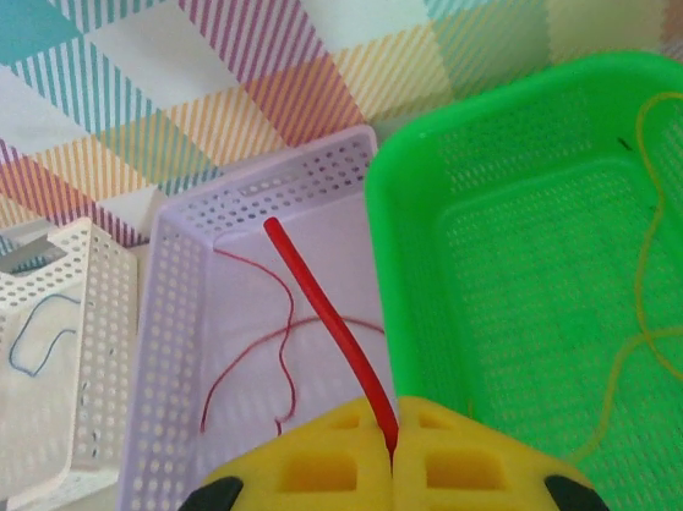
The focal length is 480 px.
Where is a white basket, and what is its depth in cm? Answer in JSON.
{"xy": [83, 397], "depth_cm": 43.9}
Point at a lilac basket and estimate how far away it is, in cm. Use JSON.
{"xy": [208, 303], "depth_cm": 52.9}
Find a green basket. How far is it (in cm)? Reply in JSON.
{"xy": [513, 199], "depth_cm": 45.8}
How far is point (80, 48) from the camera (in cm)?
39.0
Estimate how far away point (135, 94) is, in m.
0.43
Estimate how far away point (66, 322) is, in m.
0.60
